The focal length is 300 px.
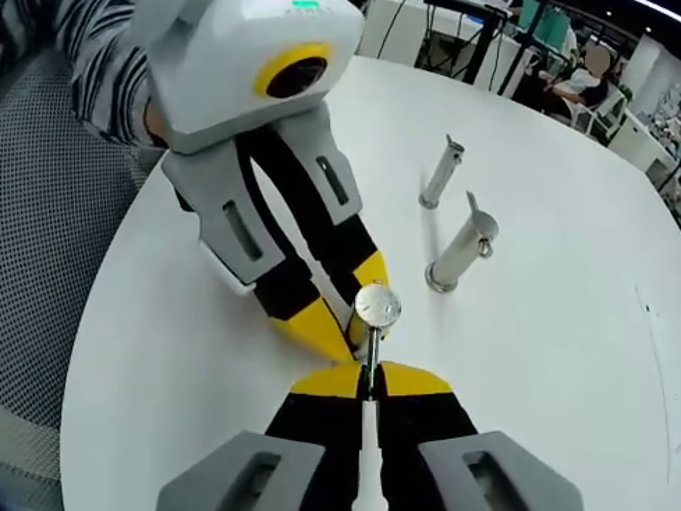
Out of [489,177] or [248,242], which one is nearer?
[248,242]

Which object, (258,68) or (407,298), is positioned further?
(407,298)

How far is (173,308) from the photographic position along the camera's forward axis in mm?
164

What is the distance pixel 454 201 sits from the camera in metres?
0.26

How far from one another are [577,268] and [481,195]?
13.8cm

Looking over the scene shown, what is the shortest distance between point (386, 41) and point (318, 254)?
6.495ft

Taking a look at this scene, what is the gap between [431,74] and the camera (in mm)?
460

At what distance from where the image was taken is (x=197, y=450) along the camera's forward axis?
0.12m

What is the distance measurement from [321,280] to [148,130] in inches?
5.44

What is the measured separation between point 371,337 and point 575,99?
2.48 metres

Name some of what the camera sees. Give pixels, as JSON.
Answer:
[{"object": "cotter pin", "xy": [369, 359]}]

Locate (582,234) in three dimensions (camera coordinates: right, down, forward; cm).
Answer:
(30.1, -2.0, 27.5)

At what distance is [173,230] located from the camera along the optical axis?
195 millimetres

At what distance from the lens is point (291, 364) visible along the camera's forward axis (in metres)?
0.16

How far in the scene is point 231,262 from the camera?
114 mm

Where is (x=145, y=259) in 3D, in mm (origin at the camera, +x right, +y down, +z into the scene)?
(-140, 6, 178)

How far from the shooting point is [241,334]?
0.17 m

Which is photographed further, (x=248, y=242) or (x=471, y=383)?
(x=471, y=383)
